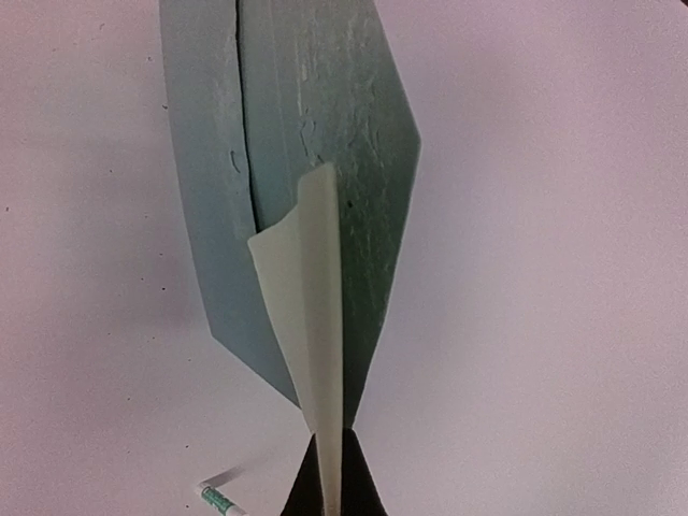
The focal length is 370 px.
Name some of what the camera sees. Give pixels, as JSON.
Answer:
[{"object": "pale teal paper envelope", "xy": [312, 118]}, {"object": "flat cream paper letter", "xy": [310, 312]}]

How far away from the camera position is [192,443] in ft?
1.22

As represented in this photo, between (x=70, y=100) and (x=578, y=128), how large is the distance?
1.931 feet

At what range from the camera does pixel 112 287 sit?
11.62 inches

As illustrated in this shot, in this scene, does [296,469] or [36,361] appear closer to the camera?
[36,361]

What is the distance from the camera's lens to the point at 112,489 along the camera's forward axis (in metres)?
0.28

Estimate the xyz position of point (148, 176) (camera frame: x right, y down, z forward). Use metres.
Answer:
(-0.180, -0.079, 0.319)

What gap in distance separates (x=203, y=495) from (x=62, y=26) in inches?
20.39

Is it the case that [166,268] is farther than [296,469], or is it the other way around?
[296,469]

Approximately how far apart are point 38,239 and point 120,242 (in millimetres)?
81

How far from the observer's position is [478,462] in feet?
1.68

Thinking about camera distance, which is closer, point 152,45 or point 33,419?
point 33,419

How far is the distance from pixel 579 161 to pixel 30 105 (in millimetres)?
615

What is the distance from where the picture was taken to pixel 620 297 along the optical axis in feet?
1.28

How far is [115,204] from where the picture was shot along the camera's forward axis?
0.29m

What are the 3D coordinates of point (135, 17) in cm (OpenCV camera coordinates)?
(-19.8, -23.8, 27.4)

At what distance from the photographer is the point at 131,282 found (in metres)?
0.31

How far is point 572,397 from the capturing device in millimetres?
429
